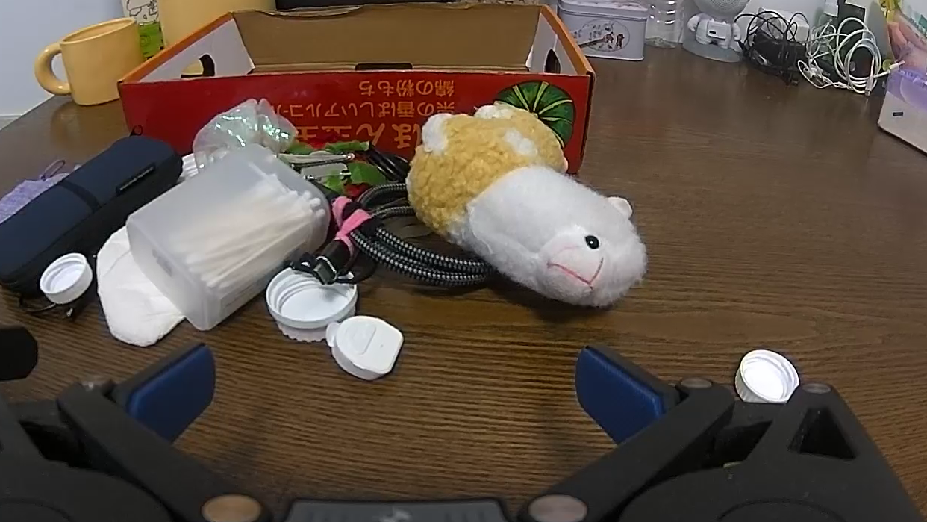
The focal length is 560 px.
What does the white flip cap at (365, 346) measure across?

3.1 centimeters

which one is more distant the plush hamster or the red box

the red box

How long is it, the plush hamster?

11.8 centimeters

